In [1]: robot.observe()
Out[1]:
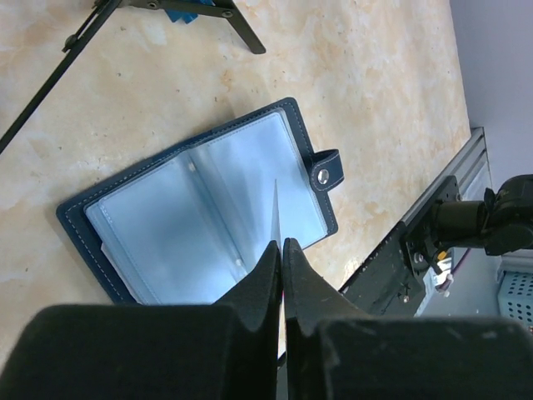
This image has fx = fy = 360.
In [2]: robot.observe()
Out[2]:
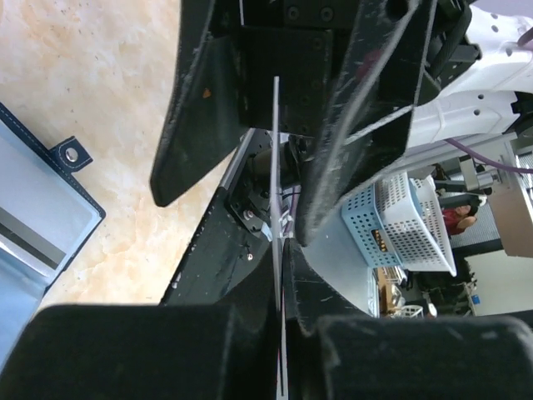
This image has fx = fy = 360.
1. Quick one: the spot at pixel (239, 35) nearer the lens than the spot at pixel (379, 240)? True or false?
True
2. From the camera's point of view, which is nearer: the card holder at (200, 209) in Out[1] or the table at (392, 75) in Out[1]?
The card holder
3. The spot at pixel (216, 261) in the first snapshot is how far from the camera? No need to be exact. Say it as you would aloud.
Nine inches
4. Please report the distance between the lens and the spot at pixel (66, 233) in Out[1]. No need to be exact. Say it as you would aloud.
Seven inches
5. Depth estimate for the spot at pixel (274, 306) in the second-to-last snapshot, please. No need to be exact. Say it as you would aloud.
Three inches
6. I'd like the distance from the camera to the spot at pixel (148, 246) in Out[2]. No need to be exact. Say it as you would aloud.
Thirteen inches
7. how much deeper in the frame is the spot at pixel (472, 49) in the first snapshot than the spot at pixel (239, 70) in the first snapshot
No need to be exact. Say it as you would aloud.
Fifteen inches
